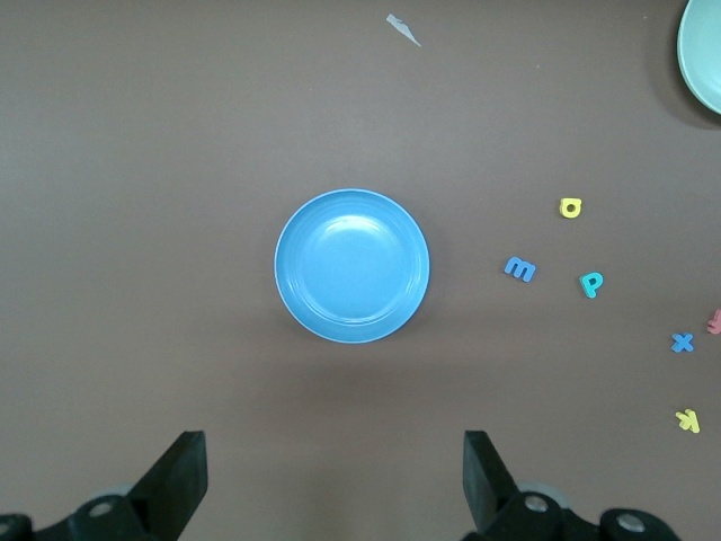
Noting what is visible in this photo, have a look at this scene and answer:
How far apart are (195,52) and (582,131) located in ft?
1.65

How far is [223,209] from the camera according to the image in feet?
1.89

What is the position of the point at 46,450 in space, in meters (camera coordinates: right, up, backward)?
(-0.462, -0.255, -0.630)

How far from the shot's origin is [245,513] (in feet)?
2.08

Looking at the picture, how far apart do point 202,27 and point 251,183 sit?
0.666 ft

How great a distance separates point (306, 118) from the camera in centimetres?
55.9

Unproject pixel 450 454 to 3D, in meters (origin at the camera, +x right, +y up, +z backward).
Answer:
(0.121, -0.251, -0.609)

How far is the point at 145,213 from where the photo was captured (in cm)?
58.1

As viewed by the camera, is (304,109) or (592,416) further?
(592,416)

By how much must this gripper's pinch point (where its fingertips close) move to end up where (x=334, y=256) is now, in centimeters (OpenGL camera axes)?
(-2.9, 8.7, -40.7)

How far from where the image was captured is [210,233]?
0.58m

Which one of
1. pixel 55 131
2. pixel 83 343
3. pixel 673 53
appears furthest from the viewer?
pixel 83 343

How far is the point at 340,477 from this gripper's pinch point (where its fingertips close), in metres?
0.51

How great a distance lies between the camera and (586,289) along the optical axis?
0.57 meters

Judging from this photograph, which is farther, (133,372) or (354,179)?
(133,372)

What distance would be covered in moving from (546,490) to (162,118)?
28.62 inches

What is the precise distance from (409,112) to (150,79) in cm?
33.7

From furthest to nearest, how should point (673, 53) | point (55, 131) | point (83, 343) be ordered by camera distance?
point (83, 343), point (55, 131), point (673, 53)

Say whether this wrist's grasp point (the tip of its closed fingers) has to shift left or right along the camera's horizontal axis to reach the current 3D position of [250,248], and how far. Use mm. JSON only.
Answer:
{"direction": "left", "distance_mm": 141}

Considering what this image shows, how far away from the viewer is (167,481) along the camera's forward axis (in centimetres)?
12.0

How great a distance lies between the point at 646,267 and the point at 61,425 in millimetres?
840

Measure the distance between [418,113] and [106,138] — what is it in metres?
0.41

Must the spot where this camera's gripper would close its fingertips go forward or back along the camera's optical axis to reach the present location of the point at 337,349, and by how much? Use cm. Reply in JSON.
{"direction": "forward", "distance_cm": 43.2}

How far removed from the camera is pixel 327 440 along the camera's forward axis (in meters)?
0.61

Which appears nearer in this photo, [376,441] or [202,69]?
[202,69]

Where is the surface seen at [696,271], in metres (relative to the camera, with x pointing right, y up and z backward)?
(0.435, 0.006, -0.565)

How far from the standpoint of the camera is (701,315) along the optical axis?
57.2 cm
